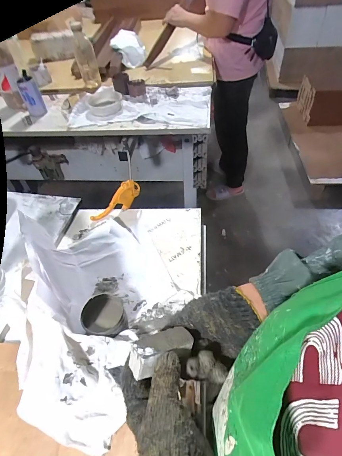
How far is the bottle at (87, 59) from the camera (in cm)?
112.6
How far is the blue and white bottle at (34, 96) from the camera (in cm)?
102.6
